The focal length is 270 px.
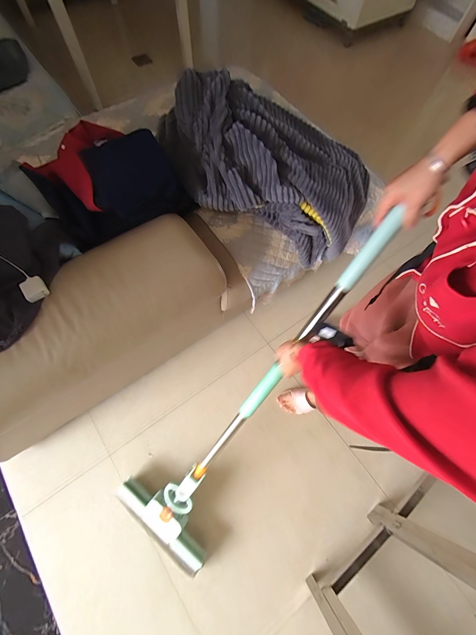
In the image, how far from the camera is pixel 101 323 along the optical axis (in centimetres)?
72.6

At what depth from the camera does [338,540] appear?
102.9 cm

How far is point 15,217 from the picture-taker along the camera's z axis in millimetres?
733

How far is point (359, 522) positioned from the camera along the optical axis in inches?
41.39

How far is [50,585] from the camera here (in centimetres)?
94.1

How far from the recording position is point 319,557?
1.006m

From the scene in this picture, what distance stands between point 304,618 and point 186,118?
175.0 cm

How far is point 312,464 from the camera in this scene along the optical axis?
111.9cm

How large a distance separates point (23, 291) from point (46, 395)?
10.92 inches

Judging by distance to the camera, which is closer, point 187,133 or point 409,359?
point 409,359

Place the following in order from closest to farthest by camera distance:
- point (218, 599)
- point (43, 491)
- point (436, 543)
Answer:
1. point (436, 543)
2. point (218, 599)
3. point (43, 491)

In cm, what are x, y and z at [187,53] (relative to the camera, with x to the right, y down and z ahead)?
(-38.0, -198.1, 203.9)

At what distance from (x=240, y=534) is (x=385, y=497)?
57.9 cm

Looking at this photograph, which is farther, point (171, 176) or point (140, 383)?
point (140, 383)

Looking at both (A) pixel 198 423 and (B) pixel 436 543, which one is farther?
(A) pixel 198 423

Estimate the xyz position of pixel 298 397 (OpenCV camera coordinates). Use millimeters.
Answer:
(254, 338, 1144)

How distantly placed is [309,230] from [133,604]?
142.3 cm

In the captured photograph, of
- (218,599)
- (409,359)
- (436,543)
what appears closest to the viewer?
(409,359)

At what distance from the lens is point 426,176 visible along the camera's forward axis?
0.389 m

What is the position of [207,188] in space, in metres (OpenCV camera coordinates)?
(-0.102, -0.433, 0.911)

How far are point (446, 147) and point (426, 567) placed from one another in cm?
146.3

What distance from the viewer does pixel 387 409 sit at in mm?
252

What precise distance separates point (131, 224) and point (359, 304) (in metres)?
0.746
